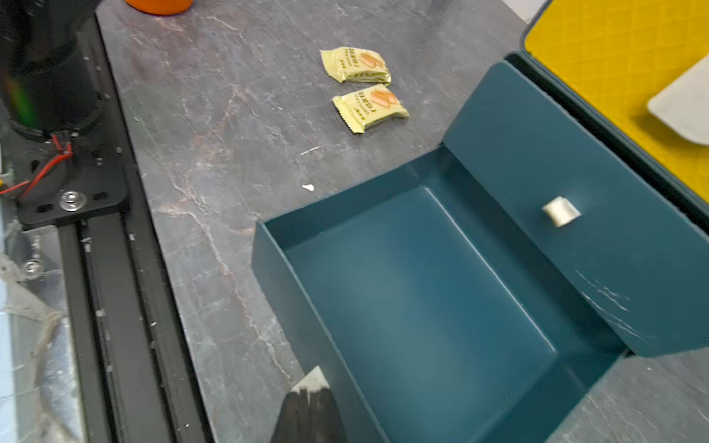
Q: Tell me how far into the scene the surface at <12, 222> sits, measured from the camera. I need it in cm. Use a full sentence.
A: Relative to the camera, the surface at <12, 222> sits at a depth of 20.4 centimetres.
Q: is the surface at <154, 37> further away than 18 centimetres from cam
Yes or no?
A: Yes
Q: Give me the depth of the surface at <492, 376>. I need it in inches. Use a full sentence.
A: In camera coordinates, the surface at <492, 376> has a depth of 11.2 inches.
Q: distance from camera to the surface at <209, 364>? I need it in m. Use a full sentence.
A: The distance between the lens and the surface at <209, 364> is 0.215 metres.
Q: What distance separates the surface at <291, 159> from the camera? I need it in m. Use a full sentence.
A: Seen from the camera, the surface at <291, 159> lies at a depth of 0.324 metres.
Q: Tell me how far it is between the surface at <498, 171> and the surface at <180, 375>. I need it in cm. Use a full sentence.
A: As the crow flies, the surface at <498, 171> to the surface at <180, 375> is 25.2 centimetres.
